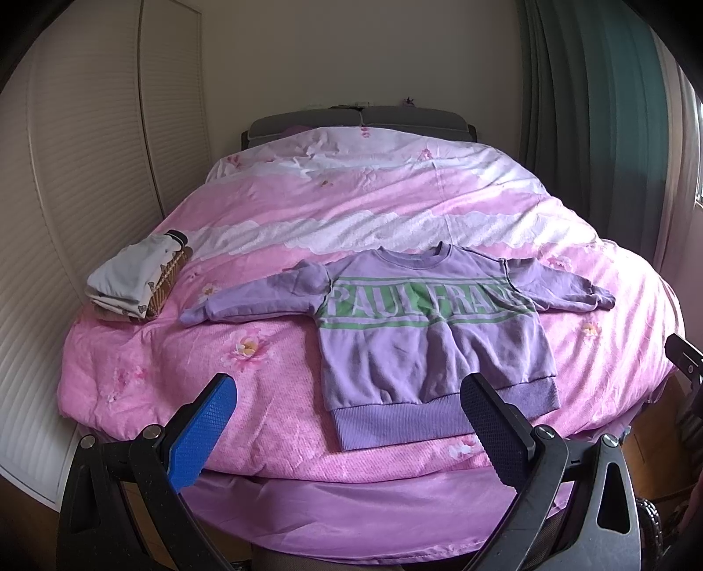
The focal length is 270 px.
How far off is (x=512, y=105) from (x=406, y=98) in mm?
1094

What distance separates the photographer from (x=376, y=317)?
41.0cm

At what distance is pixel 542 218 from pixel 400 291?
1.714 ft

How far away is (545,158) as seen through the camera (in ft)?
5.342

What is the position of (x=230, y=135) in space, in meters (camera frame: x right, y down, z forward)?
(-1.061, -1.474, 1.953)

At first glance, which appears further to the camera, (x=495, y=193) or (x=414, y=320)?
(x=495, y=193)

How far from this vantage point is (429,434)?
0.959 ft

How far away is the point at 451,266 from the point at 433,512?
43.7 cm

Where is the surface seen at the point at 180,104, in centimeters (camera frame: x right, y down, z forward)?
(-129.2, -149.7, 138.2)

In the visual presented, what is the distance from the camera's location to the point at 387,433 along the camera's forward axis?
0.295 metres

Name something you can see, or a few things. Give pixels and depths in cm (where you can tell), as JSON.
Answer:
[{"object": "pink floral duvet", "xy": [374, 198], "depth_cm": 70.2}, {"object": "white wardrobe", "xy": [88, 175]}, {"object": "small purple sweatshirt", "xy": [421, 334], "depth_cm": 38.9}]

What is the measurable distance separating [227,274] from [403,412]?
423 mm

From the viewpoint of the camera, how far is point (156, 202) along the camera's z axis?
138.6 centimetres

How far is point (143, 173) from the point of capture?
120.1 centimetres

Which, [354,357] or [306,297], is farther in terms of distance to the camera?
[306,297]

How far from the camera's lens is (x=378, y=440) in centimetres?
28.9

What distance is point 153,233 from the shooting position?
72.2 cm

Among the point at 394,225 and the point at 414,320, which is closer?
the point at 414,320
